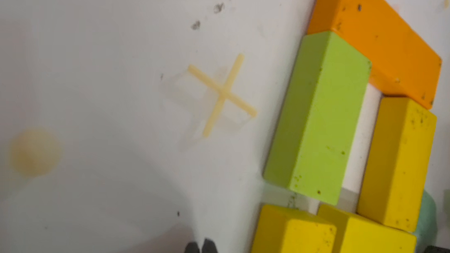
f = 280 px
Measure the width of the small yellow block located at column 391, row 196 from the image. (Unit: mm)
roughly 32 millimetres
